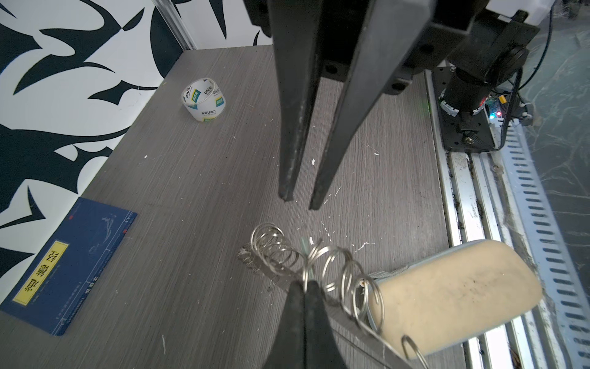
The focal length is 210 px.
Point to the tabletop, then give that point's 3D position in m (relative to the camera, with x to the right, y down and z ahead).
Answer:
(191,192), at (-0.215, 0.028, 0.400)

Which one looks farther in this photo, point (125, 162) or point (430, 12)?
point (125, 162)

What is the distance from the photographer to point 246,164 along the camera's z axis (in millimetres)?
410

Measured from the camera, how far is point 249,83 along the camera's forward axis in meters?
0.536

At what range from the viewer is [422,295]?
0.736 ft

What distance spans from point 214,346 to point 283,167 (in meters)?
0.305

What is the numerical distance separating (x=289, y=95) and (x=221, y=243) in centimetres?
31.8

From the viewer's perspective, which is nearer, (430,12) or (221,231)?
(430,12)

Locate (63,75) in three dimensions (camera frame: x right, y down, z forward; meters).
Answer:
(-0.507, -0.198, 0.436)

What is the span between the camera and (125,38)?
21.30 inches

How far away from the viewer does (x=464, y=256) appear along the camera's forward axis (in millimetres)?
235

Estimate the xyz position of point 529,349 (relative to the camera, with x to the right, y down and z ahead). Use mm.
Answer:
(245, 175, 223)

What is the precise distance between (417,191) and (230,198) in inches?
12.49

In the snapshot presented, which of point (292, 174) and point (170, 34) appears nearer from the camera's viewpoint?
point (292, 174)

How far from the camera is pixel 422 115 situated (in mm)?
394

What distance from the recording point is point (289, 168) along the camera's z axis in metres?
0.086

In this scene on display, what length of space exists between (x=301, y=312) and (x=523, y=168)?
41.8 cm

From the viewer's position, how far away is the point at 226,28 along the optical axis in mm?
660
